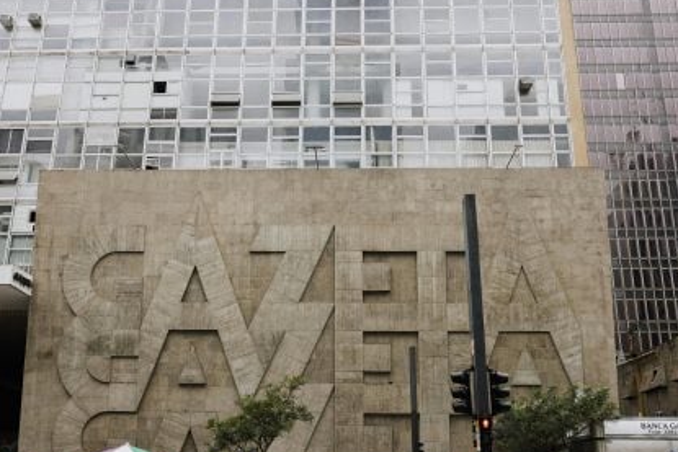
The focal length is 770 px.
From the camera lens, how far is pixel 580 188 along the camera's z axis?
1592 inches

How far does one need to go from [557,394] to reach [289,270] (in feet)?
46.7

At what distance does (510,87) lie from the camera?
145 feet

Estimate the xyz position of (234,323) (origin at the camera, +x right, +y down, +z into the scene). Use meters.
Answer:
(-5.15, 4.83, 37.89)

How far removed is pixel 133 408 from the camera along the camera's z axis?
36592 millimetres

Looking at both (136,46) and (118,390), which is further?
(136,46)

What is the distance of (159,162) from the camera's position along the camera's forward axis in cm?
4270

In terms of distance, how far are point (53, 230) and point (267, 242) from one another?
11.0m

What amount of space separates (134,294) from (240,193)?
24.4ft

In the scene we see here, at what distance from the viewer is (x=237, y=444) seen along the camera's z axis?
107 feet

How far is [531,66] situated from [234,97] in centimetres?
1700

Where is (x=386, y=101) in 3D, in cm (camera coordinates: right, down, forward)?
(265, -695, 4394)

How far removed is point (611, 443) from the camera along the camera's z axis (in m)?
31.1

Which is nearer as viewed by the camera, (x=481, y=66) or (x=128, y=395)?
(x=128, y=395)

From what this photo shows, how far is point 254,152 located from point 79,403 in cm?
1610

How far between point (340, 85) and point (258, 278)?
1264 centimetres

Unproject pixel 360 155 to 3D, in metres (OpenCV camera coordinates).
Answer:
(1.16, -3.83, 42.72)

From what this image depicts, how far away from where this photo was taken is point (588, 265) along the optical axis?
39068 millimetres

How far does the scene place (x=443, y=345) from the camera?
123ft

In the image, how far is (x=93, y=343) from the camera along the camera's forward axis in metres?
37.5
